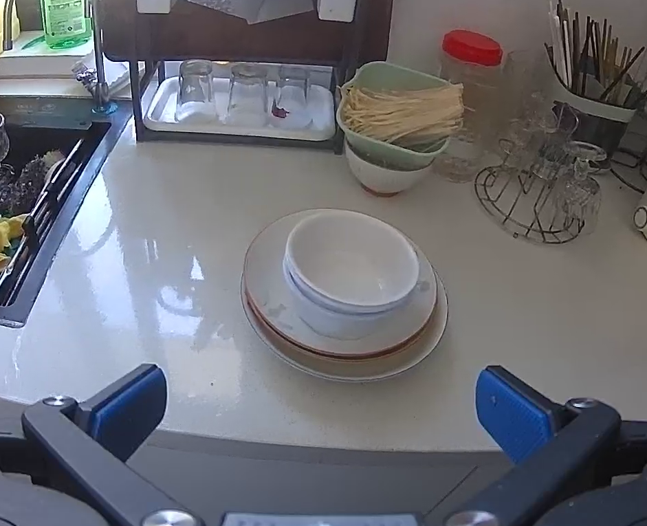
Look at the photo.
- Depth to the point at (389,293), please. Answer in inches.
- 18.9 inches
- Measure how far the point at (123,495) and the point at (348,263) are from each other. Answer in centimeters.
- 44.8 centimeters
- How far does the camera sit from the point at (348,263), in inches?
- 20.0 inches
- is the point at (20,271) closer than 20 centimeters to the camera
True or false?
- False
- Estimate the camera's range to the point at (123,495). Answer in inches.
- 2.6 inches
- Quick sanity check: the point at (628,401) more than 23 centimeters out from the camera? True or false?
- True
